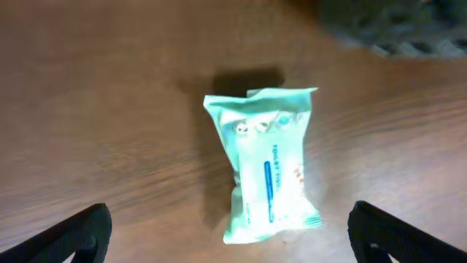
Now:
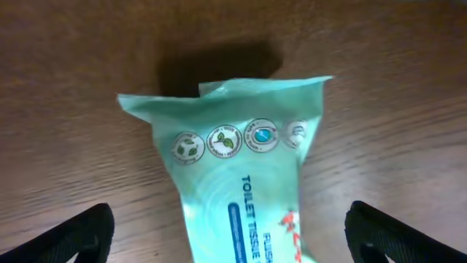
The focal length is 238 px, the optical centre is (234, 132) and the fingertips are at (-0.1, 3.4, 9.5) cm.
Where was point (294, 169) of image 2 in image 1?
[300, 140]
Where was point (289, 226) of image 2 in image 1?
[297, 175]
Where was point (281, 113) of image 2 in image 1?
[291, 108]
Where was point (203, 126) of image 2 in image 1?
[250, 114]
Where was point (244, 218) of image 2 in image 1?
[273, 170]
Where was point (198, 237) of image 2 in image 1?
[248, 182]
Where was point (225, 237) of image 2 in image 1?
[262, 181]
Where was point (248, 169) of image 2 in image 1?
[275, 140]
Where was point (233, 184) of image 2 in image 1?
[267, 149]
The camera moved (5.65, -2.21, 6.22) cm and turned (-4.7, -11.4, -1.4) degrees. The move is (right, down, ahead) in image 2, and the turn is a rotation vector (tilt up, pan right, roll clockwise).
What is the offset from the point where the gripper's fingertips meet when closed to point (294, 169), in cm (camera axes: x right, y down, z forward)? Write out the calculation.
In image 1: (300, 140)
Lens distortion: small
Corrected for the turn = (300, 140) rotated by (4.7, 11.4, 1.4) degrees = (355, 123)
Parallax in x = 355 - 294 = 61 px
Pixels from centre = 355 - 234 = 121 px
Depth = (focal length * move right - pixels from centre * move ahead) / parallax = (238 * 5.65 - 121 * 6.22) / 61 = (1344.7 - 752.62) / 61 = 592.08 / 61 = 9.7 cm
Right of the camera = (x - centre x) * depth / focal length = (294 - 234) * 9.7 / 238 = 2.4 cm
Down from the camera = (y - centre y) * depth / focal length = (169 - 132) * 9.7 / 238 = 1.5 cm
From the fingertips = (right, down, depth) - fingertips = (2.4, 1.5, 9.7) - (-0.1, 3.4, 9.5) = (2.5, -1.9, 0.2) cm
Between the fingers? maybe
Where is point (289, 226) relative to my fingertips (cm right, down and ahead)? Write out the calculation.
In image 1: (297, 175)
Lens distortion: small
Corrected for the turn = (297, 175) rotated by (4.7, 11.4, 1.4) degrees = (349, 160)
Parallax in y = 160 - 226 = -66 px
Pixels from centre = 160 - 132 = 28 px
Depth = (focal length * move down - pixels from centre * move ahead) / parallax = (238 * (-2.21) - 28 * 6.22) / (-66) = (-525.98 - 174.16) / (-66) = -700.14 / (-66) = 10.6 cm
Right of the camera = (x - centre x) * depth / focal length = (289 - 234) * 10.6 / 238 = 2.4 cm
Down from the camera = (y - centre y) * depth / focal length = (226 - 132) * 10.6 / 238 = 4.2 cm
From the fingertips = (right, down, depth) - fingertips = (2.4, 4.2, 10.6) - (-0.1, 3.4, 9.5) = (2.5, 0.8, 1.1) cm
Between the fingers? maybe
